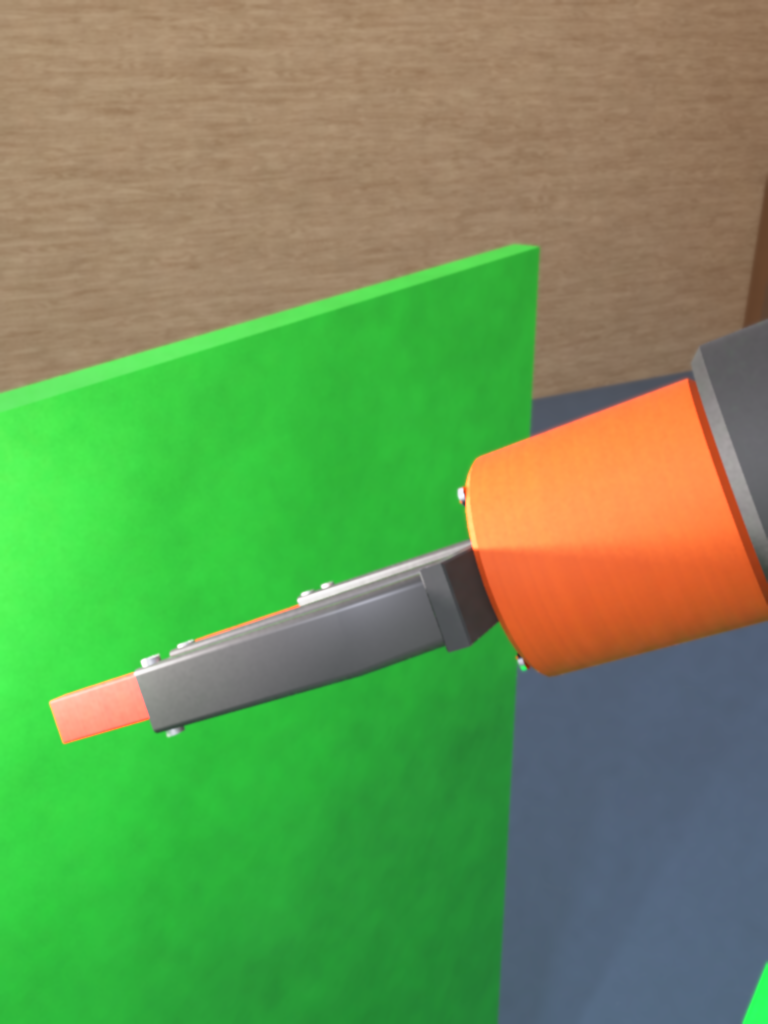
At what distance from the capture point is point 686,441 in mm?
187

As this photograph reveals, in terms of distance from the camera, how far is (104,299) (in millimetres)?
2915

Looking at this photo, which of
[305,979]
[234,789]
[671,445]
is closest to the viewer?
[671,445]

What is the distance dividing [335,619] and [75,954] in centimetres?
31.5

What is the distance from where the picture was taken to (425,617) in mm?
188

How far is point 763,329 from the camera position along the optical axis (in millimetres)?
189

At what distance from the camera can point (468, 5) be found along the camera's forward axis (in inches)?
119.49

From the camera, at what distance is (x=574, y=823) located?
1632 millimetres

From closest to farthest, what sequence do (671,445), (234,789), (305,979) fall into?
(671,445) < (234,789) < (305,979)

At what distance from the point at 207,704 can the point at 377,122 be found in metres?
3.184

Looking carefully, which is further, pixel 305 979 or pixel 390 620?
pixel 305 979

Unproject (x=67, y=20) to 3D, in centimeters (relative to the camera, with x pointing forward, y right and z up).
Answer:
(256.8, -92.6, 143.8)

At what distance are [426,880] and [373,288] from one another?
0.478 metres

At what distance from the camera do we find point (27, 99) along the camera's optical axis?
2.604m

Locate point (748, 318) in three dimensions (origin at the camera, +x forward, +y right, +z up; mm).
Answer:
(4121, 1712, 909)

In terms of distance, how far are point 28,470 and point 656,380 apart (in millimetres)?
3977

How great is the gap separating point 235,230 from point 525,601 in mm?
3022

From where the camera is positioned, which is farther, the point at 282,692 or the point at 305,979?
the point at 305,979

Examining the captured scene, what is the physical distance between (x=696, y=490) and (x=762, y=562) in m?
0.019

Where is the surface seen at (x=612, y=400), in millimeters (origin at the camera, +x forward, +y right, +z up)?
(3774, 983, 480)

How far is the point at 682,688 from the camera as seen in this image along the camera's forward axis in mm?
1986

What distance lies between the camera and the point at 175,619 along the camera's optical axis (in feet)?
1.331
